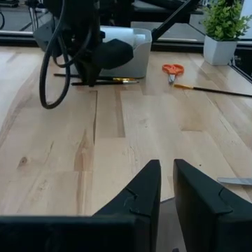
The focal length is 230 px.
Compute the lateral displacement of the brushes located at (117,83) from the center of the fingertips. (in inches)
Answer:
3 left
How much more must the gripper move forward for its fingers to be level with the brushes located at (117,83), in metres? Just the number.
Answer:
0.36
